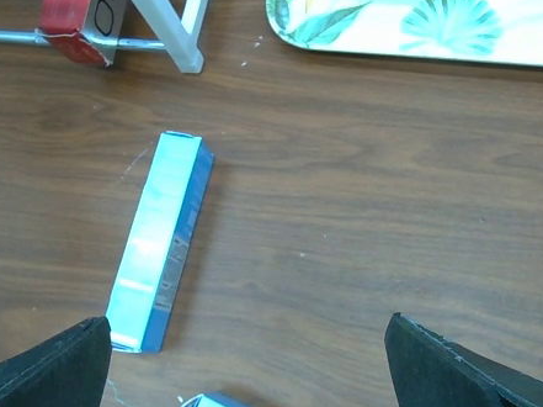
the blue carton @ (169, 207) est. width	4 cm.
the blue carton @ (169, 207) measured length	16 cm.
